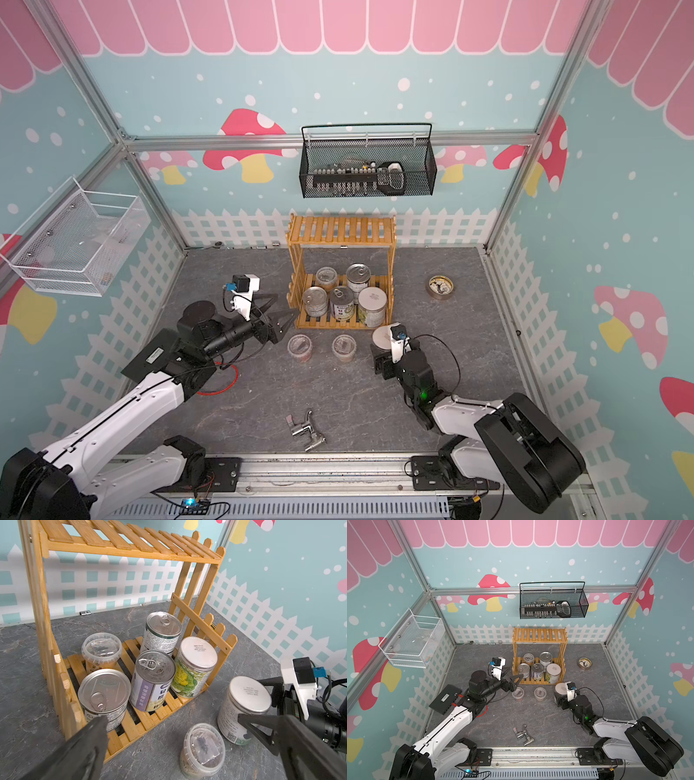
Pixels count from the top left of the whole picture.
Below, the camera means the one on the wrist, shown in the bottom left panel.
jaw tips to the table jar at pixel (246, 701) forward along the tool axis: 6.9in
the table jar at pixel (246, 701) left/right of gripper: right
